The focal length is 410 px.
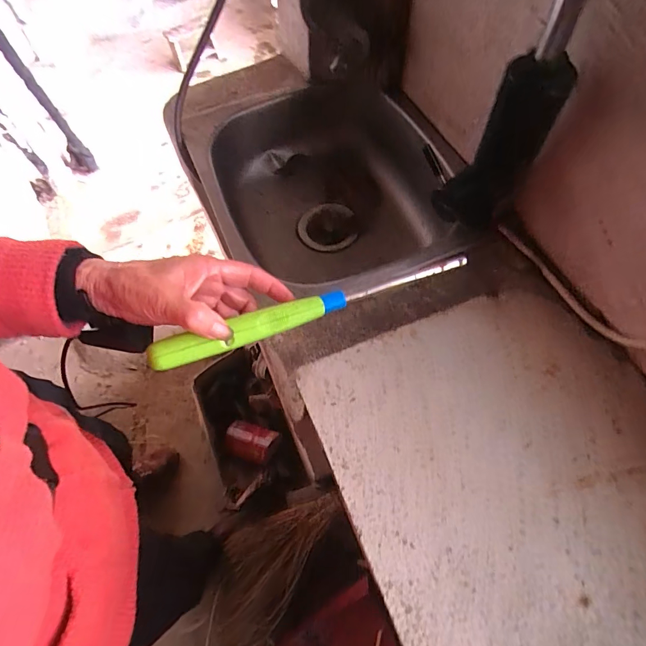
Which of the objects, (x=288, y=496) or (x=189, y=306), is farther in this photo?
(x=288, y=496)

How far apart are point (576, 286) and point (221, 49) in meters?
2.295

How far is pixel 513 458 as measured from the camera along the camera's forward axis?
0.417 metres

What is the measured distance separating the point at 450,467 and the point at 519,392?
4.47 inches

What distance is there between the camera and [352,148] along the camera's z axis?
72.9cm

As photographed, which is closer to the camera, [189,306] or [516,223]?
[189,306]

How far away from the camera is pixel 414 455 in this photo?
1.362 feet

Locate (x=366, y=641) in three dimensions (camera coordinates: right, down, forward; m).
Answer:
(0.084, 0.630, 0.824)

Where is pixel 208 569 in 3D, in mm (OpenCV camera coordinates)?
(-271, 576, 949)

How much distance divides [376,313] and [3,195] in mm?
1783

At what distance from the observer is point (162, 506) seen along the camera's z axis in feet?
3.575

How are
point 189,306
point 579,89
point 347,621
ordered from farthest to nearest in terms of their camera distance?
point 347,621 > point 579,89 > point 189,306

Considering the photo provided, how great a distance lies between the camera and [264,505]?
3.465 feet

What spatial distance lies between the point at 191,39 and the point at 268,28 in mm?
419

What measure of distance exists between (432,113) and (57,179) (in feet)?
5.375

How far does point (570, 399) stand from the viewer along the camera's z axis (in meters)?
0.441

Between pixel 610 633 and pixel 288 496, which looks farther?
pixel 288 496

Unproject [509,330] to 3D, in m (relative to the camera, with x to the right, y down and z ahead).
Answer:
(0.212, 0.008, 0.478)

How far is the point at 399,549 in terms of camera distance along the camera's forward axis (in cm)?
37.8

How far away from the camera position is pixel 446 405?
43.7 cm

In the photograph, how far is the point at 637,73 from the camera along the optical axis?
1.197 feet

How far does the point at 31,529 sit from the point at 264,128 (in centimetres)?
66.4

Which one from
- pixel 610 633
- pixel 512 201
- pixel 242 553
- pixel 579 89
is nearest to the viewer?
pixel 610 633
